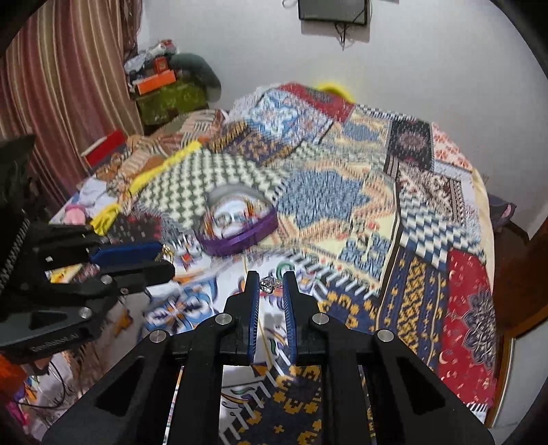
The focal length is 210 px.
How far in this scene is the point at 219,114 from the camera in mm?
916

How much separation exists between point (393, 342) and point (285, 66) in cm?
152.1

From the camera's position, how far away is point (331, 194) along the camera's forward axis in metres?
0.29

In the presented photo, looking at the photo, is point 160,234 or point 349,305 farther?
point 160,234

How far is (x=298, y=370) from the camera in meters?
0.13

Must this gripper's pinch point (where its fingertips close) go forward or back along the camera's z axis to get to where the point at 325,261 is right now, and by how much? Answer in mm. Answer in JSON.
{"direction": "forward", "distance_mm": 68}

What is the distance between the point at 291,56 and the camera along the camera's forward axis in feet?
3.38

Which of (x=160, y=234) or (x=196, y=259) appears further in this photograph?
(x=160, y=234)

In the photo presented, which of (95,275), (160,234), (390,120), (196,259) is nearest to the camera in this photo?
(95,275)

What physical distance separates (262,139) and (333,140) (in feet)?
0.60

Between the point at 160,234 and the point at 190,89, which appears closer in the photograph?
the point at 160,234

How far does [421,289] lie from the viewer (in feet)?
0.59

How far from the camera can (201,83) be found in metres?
1.34

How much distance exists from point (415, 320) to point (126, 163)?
1.02 metres

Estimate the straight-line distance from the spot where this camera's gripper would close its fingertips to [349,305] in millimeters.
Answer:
89

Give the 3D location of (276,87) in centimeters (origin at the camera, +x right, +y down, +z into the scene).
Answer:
(3.0, -45.1, 57.9)

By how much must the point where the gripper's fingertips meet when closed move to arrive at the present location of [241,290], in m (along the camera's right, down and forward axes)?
(-0.024, 0.021, 0.056)

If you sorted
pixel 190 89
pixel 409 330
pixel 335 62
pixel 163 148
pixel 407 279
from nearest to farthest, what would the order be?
pixel 409 330
pixel 407 279
pixel 163 148
pixel 335 62
pixel 190 89

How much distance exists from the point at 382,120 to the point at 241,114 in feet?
1.51

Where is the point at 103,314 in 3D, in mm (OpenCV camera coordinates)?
(-87, 47, 80)

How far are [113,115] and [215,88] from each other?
898 mm

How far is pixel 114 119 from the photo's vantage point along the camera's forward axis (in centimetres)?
125.7

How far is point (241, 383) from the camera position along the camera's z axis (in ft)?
0.40

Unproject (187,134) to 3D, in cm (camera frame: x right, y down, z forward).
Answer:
(-38.1, -44.2, 89.9)

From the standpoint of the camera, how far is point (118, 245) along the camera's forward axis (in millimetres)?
127

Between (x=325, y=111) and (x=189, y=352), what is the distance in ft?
2.23

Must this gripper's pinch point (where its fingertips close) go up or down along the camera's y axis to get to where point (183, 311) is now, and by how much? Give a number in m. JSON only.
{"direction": "down", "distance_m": 0.040}
